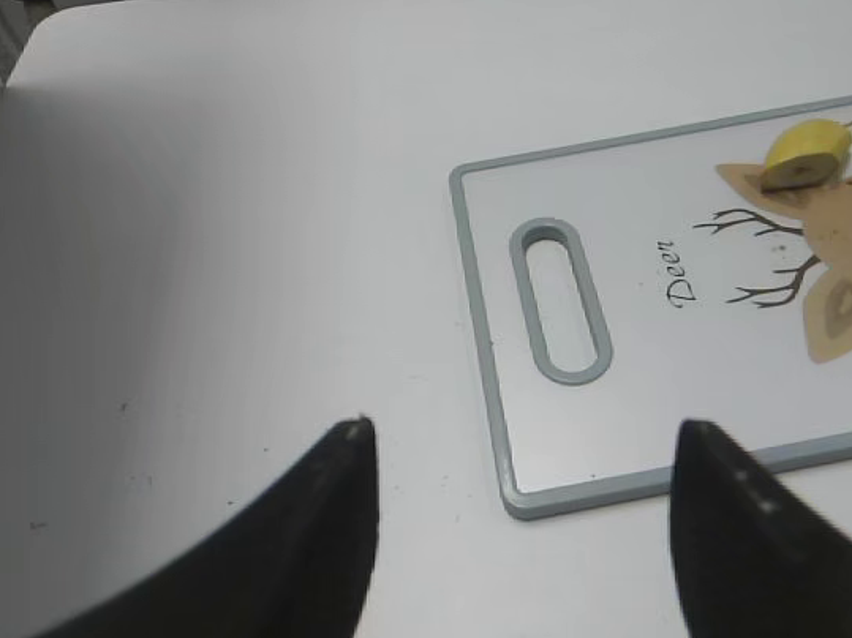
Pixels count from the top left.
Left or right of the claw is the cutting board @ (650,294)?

Right.

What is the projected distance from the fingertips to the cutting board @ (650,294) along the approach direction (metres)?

Around 0.281 metres.

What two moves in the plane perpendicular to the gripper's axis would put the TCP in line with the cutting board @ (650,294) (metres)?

0.071 metres right, 0.084 metres down.

